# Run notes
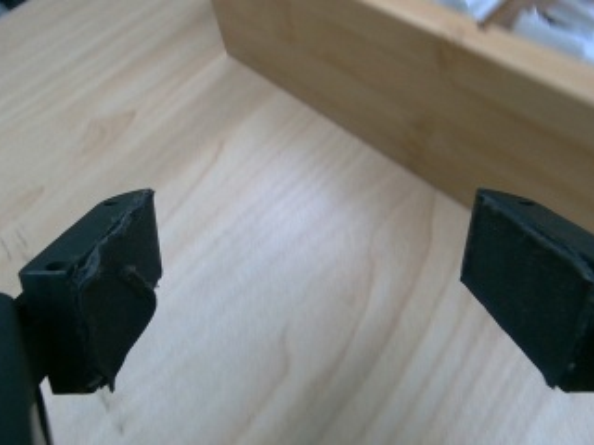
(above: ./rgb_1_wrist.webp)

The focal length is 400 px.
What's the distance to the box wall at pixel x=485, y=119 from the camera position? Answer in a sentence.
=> It's roughly 0.139 m from the lens.
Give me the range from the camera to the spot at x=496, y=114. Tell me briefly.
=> Close to 0.134 m.
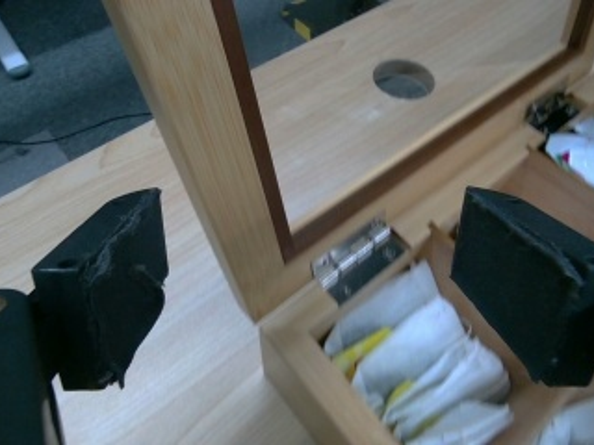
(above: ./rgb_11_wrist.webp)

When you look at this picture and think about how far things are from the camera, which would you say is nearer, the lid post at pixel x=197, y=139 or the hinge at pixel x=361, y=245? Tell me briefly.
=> Looks like the lid post.
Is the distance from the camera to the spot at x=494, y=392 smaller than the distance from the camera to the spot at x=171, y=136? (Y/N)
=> N.
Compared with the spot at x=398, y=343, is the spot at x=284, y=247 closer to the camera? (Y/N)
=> Y.
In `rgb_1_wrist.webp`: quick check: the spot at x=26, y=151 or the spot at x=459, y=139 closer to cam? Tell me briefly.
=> The spot at x=459, y=139.
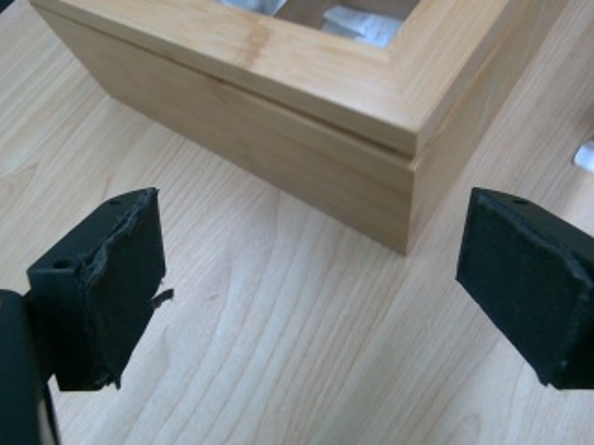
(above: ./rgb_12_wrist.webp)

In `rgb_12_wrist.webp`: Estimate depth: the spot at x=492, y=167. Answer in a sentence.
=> It's 0.197 m away.
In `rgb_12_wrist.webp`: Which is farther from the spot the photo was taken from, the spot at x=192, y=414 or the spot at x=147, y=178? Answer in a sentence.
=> It's the spot at x=147, y=178.
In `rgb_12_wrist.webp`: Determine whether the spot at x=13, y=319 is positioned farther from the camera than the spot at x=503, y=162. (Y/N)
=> N.
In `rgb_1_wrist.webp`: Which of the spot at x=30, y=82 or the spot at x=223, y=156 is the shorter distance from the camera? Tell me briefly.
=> The spot at x=223, y=156.
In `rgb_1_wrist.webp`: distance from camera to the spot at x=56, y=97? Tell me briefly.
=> 0.250 m.
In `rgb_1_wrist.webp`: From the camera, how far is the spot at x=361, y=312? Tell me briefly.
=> Estimated at 0.162 m.
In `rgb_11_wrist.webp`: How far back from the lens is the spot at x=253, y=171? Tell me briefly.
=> Looks like 0.109 m.
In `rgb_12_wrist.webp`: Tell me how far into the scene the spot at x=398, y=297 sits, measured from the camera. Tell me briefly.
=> Depth: 0.180 m.
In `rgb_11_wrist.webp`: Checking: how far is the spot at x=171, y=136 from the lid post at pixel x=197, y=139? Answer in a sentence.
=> It's about 0.006 m.
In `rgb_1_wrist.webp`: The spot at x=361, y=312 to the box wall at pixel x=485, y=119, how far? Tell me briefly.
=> approx 0.084 m
